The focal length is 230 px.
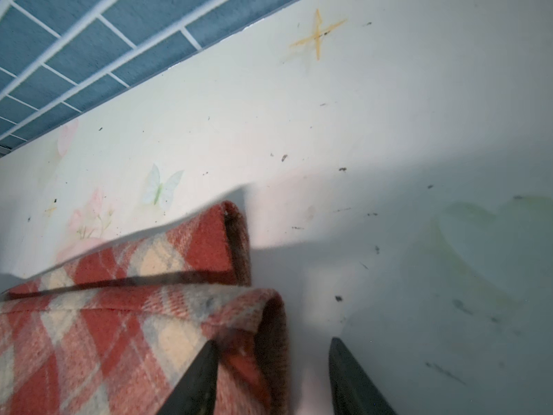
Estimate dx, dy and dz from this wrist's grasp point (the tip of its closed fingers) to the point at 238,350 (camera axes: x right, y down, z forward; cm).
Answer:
(-1.0, -0.4, -0.8)

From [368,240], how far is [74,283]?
210mm

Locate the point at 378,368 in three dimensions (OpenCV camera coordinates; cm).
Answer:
(3.9, 5.8, 9.0)

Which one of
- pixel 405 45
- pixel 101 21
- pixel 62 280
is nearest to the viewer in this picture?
pixel 405 45

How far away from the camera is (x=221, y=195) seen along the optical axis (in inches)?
5.83

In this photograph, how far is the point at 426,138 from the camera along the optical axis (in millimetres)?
103

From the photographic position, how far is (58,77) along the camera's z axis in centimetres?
28.2

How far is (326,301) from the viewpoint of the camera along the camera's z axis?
0.341ft

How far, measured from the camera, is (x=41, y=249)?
25.3cm

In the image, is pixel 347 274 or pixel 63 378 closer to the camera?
pixel 347 274

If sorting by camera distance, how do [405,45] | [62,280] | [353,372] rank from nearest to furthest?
[353,372] < [405,45] < [62,280]

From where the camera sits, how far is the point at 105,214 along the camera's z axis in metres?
0.207

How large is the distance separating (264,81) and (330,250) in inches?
4.42

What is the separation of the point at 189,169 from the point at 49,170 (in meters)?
0.269

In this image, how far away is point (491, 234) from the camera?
0.085 m

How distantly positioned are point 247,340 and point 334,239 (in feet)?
0.181

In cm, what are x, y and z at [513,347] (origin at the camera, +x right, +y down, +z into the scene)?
(7.5, 4.2, 7.6)

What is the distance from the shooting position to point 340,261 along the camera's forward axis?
0.106m

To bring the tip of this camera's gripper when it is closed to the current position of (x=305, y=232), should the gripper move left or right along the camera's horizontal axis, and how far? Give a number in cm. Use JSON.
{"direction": "right", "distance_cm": 1.8}

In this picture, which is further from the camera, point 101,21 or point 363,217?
point 101,21

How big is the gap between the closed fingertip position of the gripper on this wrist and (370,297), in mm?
47

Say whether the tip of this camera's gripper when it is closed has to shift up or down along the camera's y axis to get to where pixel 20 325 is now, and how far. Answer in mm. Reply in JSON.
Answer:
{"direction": "down", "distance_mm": 36}

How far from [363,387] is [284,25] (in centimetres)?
18.9

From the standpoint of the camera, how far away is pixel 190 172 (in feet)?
0.549

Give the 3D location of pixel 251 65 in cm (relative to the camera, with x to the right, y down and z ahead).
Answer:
(-1.8, -9.3, 16.6)

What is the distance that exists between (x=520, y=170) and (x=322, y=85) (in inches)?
3.67

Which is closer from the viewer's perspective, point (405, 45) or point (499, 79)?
point (499, 79)
